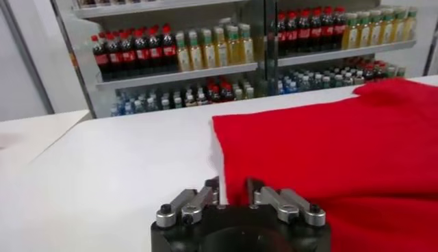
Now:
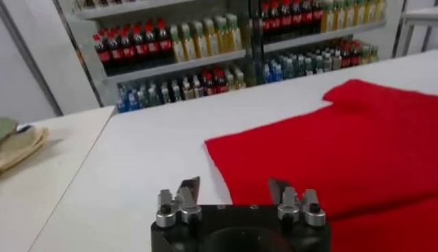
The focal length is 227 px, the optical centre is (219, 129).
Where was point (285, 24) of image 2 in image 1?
[302, 37]
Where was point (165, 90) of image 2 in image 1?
[165, 101]
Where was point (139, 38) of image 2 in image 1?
[141, 42]
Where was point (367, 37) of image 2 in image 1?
[392, 57]
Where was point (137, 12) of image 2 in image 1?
[143, 17]
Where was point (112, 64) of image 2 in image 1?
[109, 68]
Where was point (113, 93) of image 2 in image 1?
[110, 101]
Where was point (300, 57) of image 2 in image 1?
[318, 75]
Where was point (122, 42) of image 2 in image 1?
[122, 45]
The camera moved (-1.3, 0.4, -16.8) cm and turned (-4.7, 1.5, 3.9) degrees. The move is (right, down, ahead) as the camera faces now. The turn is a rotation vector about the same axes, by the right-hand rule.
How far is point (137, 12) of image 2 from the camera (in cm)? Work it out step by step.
Same point in image 1: (143, 17)
Lens distortion: small
With the camera's turn undone = (143, 17) rotated by (4.7, -1.5, -3.9) degrees = (124, -2)
Parallax in y = -2 − 12 = -14 px
Pixels from centre = -2 − 129 = -131 px
Depth = (focal length × move down − pixels from centre × move ahead) / parallax = (227 × 0.4 − (-131) × (-16.8)) / (-14) = (90.8 − 2200.8) / (-14) = -2110 / (-14) = 150.7 cm
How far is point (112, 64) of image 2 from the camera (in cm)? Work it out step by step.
Same point in image 1: (109, 68)
Lens distortion: small
With the camera's turn undone = (109, 68) rotated by (4.7, -1.5, -3.9) degrees = (94, 55)
Parallax in x = 94 − 112 = -18 px
Pixels from centre = 94 − 219 = -125 px
Depth = (focal length × move right − pixels from centre × move ahead) / parallax = (227 × (-1.3) − (-125) × (-16.8)) / (-18) = (-295.1 − 2100) / (-18) = -2395.1 / (-18) = 133.1 cm
